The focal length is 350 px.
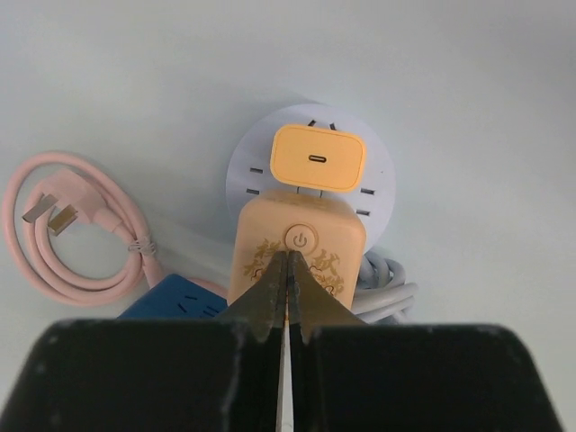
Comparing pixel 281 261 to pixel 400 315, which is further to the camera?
pixel 400 315

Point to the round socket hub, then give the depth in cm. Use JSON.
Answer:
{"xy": [378, 153], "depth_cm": 20.3}

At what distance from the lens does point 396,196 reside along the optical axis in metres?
0.227

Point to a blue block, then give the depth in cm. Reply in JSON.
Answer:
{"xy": [176, 304], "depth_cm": 19.1}

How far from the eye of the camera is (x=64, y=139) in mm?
238

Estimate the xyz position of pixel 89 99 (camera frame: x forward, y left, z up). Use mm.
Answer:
(232, 131, 74)

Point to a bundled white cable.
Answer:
[389,285]

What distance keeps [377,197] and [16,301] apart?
0.896 feet

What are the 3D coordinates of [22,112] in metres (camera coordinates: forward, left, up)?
(0.237, 0.178, 0.066)

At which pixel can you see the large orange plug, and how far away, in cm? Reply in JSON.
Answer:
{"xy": [299, 236], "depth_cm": 14.8}

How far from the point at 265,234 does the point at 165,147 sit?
0.397ft

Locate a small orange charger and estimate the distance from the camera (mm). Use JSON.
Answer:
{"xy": [319, 157], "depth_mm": 158}

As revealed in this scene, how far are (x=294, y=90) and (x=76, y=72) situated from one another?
0.468 ft

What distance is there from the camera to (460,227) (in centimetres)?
22.9

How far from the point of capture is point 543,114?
0.704 ft

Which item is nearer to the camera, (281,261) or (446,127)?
(281,261)

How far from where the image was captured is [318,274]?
0.149m

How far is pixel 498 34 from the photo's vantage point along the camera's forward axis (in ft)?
0.687

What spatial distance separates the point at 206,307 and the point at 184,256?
59 millimetres

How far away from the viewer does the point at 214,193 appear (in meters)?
0.236

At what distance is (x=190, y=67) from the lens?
22.4cm

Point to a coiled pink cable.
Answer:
(60, 216)

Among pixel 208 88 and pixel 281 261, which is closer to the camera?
pixel 281 261
